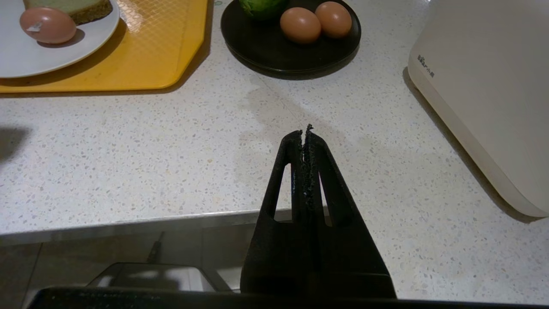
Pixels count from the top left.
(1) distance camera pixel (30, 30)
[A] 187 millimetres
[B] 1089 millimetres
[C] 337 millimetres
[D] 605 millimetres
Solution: [C] 337 millimetres
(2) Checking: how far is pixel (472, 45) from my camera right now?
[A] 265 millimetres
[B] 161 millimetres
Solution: [A] 265 millimetres
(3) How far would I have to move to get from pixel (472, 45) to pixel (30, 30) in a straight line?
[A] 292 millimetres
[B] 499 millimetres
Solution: [B] 499 millimetres
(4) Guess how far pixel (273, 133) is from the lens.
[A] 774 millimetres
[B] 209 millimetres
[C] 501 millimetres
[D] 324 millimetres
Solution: [D] 324 millimetres
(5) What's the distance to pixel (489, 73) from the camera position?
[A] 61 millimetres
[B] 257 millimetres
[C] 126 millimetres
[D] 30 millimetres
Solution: [B] 257 millimetres
